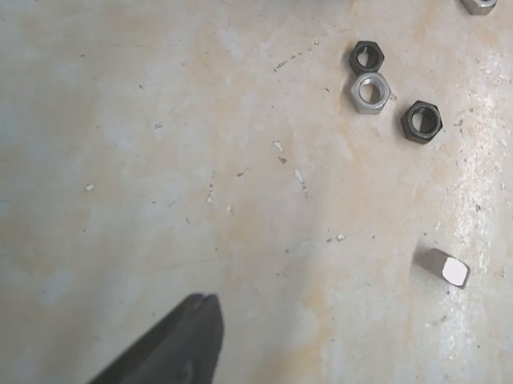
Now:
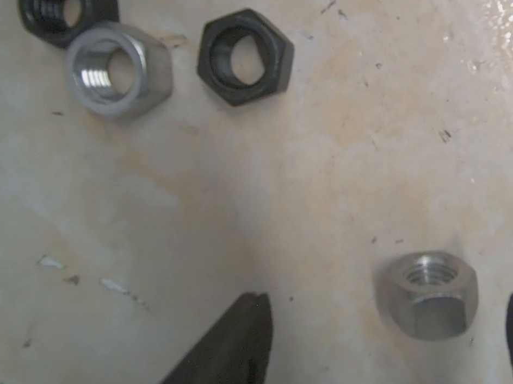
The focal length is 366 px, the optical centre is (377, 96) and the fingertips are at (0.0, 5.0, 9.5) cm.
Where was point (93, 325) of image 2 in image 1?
[276, 187]
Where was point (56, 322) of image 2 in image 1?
[260, 174]
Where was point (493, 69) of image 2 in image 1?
[510, 192]
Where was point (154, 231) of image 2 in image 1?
[333, 164]
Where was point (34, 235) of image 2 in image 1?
[280, 129]
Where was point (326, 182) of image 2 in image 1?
[418, 193]
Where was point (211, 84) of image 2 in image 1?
[406, 122]
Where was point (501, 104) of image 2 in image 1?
[507, 210]
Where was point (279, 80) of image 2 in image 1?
[426, 139]
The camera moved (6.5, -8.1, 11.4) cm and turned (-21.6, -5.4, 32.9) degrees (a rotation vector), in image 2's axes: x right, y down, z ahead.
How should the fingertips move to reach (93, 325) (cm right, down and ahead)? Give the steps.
Match in image 1: (276, 187)
Lens distortion: small
Without the rotation = (276, 187) rotated by (21.6, 5.4, -32.9) degrees = (338, 82)
Disparity in x = 338 - 93 = 245 px
Pixels from centre = 338 - 377 = -39 px
Depth = (focal length * move right - pixels from centre * move ahead) / disparity = (366 * 6.5 - (-39) * 11.4) / 245 = (2379 - (-444.6)) / 245 = 2823.6 / 245 = 11.5 cm
Right of the camera ~ -9.0 cm
Down from the camera ~ 6.7 cm
Offset = (right, down, depth) - fingertips = (-9.0, 6.7, 11.5) - (0.0, 5.0, 9.5) = (-9.0, 1.7, 2.0) cm
Between the fingers? no
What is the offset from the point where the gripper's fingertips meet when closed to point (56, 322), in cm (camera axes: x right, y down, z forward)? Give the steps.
Match in image 1: (260, 174)
Lens distortion: small
Without the rotation = (260, 174) rotated by (21.6, 5.4, -32.9) degrees = (319, 80)
Disparity in x = 319 - 56 = 263 px
Pixels from centre = 319 - 377 = -58 px
Depth = (focal length * move right - pixels from centre * move ahead) / disparity = (366 * 6.5 - (-58) * 11.4) / 263 = (2379 - (-661.2)) / 263 = 3040.2 / 263 = 11.6 cm
Right of the camera ~ -10.2 cm
Down from the camera ~ 6.7 cm
Offset = (right, down, depth) - fingertips = (-10.2, 6.7, 11.6) - (0.0, 5.0, 9.5) = (-10.2, 1.7, 2.1) cm
Between the fingers? no
